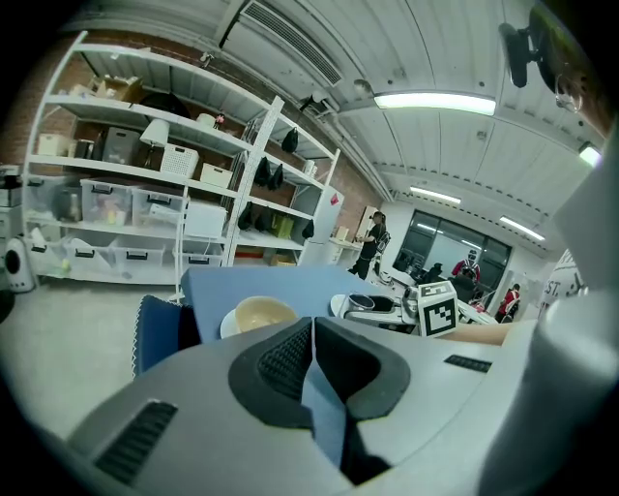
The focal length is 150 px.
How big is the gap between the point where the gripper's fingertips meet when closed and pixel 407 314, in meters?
0.195

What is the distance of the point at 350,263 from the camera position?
3.552m

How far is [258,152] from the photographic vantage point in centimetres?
109.8

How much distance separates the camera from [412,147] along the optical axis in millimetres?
2041

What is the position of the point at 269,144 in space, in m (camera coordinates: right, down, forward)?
(-0.541, -1.348, 1.671)

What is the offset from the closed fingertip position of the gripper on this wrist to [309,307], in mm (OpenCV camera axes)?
(-11, 120, 286)

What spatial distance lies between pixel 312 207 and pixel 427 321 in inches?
73.86

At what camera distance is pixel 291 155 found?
195.0 centimetres

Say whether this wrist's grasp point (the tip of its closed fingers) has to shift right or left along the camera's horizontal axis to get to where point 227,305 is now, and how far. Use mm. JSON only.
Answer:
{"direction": "left", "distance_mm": 191}

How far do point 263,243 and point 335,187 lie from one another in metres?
2.088

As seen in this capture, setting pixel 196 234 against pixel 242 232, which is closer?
pixel 196 234

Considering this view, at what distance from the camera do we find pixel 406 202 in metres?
4.369

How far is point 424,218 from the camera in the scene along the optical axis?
4073mm

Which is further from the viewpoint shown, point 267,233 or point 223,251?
point 267,233

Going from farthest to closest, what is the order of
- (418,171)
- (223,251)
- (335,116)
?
(418,171)
(335,116)
(223,251)

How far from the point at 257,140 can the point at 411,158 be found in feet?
9.732

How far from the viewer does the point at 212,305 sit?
26.6 cm

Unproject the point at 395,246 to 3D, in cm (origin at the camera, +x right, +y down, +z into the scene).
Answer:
(289.7, 0.0, 458.6)

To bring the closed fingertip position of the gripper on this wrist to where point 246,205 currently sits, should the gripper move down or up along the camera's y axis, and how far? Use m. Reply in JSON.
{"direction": "up", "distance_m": 0.419}

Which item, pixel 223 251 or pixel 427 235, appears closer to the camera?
pixel 223 251

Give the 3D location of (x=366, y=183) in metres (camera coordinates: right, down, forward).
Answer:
(1.516, -1.713, 3.652)

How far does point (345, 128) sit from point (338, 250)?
7.847 feet

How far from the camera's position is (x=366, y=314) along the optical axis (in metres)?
0.225

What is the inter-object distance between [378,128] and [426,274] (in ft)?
13.185

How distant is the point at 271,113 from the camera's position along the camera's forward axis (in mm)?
995

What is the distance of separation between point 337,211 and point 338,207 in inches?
2.67

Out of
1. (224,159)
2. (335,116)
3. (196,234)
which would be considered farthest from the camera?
(335,116)
